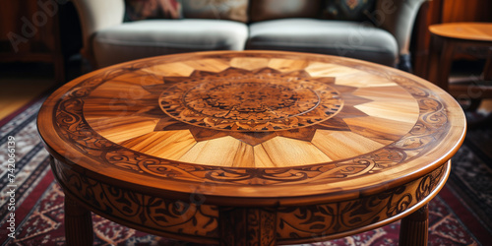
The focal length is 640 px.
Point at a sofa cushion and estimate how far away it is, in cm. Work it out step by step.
Location: (165, 38)
Endpoints: (94, 44), (246, 30)
Apparent size = √((246 - 94)² + (44 - 30)²) = 153 px
True size ≈ 64.0 cm
Depth = focal length × true size / apparent size = 640 × 64.0 / 153 = 267.7 cm
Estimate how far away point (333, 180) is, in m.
1.167
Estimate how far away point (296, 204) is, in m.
1.119
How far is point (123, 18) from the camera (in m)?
2.992
